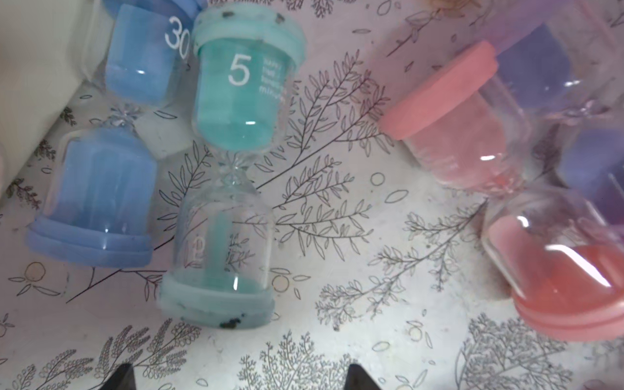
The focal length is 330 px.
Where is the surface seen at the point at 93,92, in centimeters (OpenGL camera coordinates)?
(-9.4, 4.2, -12.5)

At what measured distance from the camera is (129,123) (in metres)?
0.126

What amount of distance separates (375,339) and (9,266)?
0.160 metres

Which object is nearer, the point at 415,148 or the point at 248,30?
the point at 248,30

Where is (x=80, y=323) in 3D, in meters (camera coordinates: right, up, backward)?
(-0.097, -0.051, -0.122)

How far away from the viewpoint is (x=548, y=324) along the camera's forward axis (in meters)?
0.142

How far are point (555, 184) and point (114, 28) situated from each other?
19.3 cm

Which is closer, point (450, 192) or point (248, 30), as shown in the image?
point (248, 30)

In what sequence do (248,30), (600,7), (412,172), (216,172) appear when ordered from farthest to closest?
(600,7) > (412,172) > (216,172) > (248,30)

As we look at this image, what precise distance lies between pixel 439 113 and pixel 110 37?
120 mm

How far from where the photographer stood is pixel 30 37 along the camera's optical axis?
0.347 feet

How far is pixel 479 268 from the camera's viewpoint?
0.165 m

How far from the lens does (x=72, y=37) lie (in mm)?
115

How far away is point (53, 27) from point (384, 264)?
16.6 cm

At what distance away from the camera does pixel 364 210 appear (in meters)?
0.153

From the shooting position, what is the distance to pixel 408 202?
0.517 feet

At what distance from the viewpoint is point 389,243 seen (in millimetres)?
155

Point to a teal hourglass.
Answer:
[232, 170]

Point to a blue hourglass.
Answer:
(112, 130)
